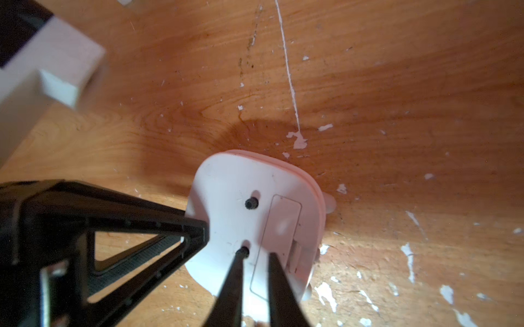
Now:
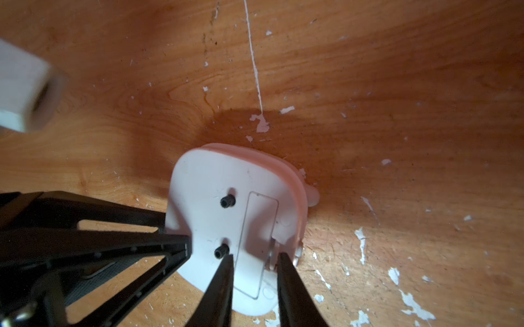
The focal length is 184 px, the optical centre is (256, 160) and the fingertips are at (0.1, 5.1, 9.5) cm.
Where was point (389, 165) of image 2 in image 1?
[432, 179]
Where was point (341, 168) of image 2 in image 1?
[383, 183]
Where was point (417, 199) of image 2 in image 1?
[464, 213]
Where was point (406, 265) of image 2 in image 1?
[458, 281]
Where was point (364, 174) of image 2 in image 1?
[407, 189]
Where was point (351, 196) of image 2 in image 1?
[396, 211]
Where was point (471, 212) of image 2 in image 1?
[520, 224]
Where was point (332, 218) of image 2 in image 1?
[376, 234]
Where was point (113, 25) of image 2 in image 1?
[146, 49]
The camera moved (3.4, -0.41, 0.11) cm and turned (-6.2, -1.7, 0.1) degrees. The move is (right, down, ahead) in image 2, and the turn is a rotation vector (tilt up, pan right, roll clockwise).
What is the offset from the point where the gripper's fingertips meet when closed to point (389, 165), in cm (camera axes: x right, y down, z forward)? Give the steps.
In image 1: (432, 179)
Lens distortion: small
Corrected for the turn = (432, 179) rotated by (6.2, 1.7, -0.1) degrees = (442, 159)
Disparity in x = 442 - 389 = 53 px
Pixels from centre = 442 - 256 = 186 px
Depth = (focal length * move right - pixels from centre * move ahead) / disparity = (184 * 3.4 - 186 * 0.11) / 53 = (625.6 - 20.46) / 53 = 605.14 / 53 = 11.4 cm
Right of the camera = (x - centre x) * depth / focal length = (389 - 256) * 11.4 / 184 = 8.2 cm
Down from the camera = (y - centre y) * depth / focal length = (165 - 160) * 11.4 / 184 = 0.3 cm
Offset = (right, down, depth) - fingertips = (8.2, 0.3, 11.4) - (0.1, 5.1, 9.5) = (8.1, -4.8, 1.9) cm
Between the fingers? no
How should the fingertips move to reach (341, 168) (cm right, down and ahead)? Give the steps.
In image 1: (383, 183)
Lens distortion: small
Corrected for the turn = (383, 183) rotated by (6.2, 1.7, -0.1) degrees = (390, 163)
Disparity in x = 390 - 341 = 49 px
Pixels from centre = 390 - 256 = 134 px
Depth = (focal length * move right - pixels from centre * move ahead) / disparity = (184 * 3.4 - 134 * 0.11) / 49 = (625.6 - 14.74) / 49 = 610.86 / 49 = 12.5 cm
Right of the camera = (x - centre x) * depth / focal length = (341 - 256) * 12.5 / 184 = 5.8 cm
Down from the camera = (y - centre y) * depth / focal length = (168 - 160) * 12.5 / 184 = 0.5 cm
Offset = (right, down, depth) - fingertips = (5.8, 0.5, 12.5) - (0.1, 5.1, 9.5) = (5.7, -4.6, 3.0) cm
Between the fingers? no
